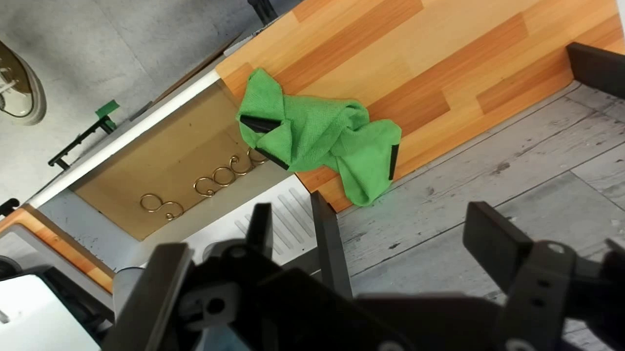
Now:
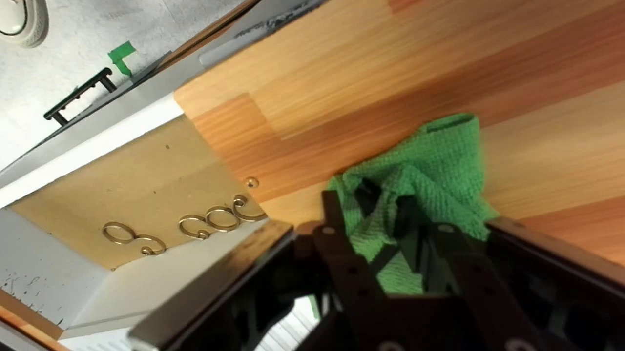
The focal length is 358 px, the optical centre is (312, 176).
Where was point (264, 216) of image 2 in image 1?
[251, 169]
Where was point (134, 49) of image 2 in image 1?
[118, 106]
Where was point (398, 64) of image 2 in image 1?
[306, 41]
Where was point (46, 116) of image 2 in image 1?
[50, 163]
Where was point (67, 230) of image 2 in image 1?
[113, 206]
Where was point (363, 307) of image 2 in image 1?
on the gripper
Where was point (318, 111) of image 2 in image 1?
[278, 67]
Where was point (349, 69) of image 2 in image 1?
[288, 46]
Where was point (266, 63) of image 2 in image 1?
[254, 48]
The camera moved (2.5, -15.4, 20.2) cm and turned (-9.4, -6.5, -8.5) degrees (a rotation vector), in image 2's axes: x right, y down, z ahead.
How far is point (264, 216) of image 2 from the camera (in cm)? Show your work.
In image 1: (251, 169)
Lens distortion: small
With the camera's turn undone = (251, 169) rotated by (9.4, 6.5, 8.5) degrees = (297, 104)
Disparity in y = 104 - 216 = -112 px
Pixels from centre = 104 - 176 = -72 px
Depth = (focal length × move down - pixels from centre × move ahead) / disparity = (358 × (-15.4) - (-72) × 20.2) / (-112) = (-5513.2 - (-1454.4)) / (-112) = -4058.8 / (-112) = 36.2 cm
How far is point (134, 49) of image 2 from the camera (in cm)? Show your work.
In image 1: (118, 106)
Lens distortion: small
With the camera's turn undone = (118, 106) rotated by (9.4, 6.5, 8.5) degrees = (176, 22)
Disparity in x = 176 - 134 = 42 px
Pixels from centre = 176 - 312 = -136 px
Depth = (focal length × move right - pixels from centre × move ahead) / disparity = (358 × 2.5 - (-136) × 20.2) / 42 = (895 - (-2747.2)) / 42 = 3642.2 / 42 = 86.7 cm
